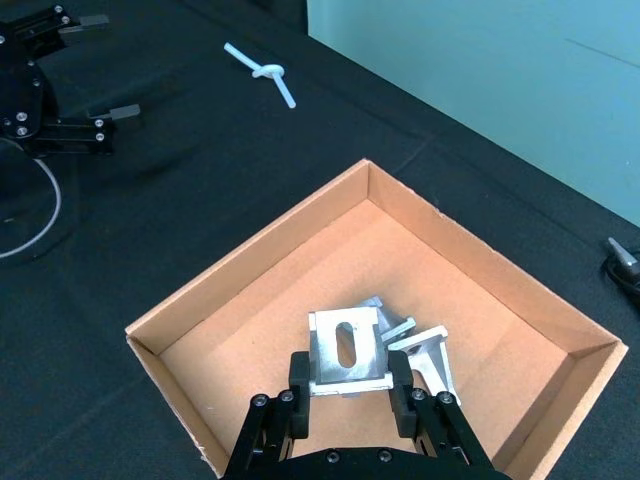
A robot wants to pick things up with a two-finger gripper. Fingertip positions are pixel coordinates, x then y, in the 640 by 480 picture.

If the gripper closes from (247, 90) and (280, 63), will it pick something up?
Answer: Yes

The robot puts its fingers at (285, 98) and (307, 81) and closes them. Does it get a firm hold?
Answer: No

